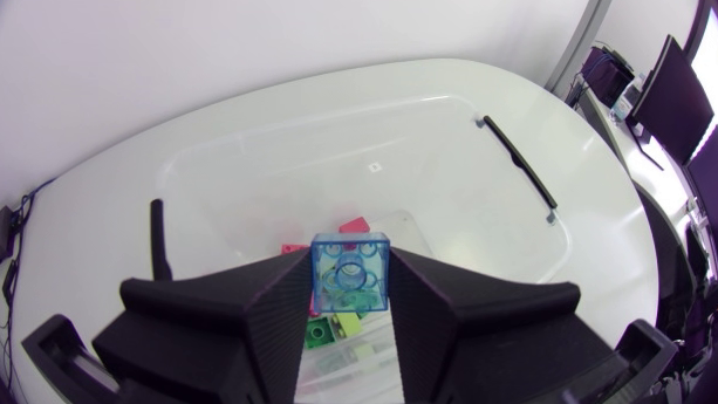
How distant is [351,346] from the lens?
0.269m

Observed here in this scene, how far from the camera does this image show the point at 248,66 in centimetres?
42.8

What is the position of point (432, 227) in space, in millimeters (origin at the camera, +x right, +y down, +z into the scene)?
(103, 37, 359)

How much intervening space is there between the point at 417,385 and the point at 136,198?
1.483 ft

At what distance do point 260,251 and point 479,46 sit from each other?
84.0 cm

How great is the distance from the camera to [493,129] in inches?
8.38

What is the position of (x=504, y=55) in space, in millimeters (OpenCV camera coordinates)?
(553, -534, 775)

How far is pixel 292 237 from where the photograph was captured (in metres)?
0.323

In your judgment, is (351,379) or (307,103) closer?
(351,379)

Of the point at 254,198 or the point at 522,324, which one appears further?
the point at 254,198

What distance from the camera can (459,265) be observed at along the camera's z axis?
1.094 feet

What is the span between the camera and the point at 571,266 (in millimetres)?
351

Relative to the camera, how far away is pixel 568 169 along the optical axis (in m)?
0.481

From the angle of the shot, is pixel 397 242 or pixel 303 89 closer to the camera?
pixel 397 242

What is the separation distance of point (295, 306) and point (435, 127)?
0.226 metres

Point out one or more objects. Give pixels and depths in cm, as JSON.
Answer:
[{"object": "translucent blue brick", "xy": [349, 273], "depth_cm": 10.3}]

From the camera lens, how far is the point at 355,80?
1.704ft

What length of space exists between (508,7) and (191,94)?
916 mm
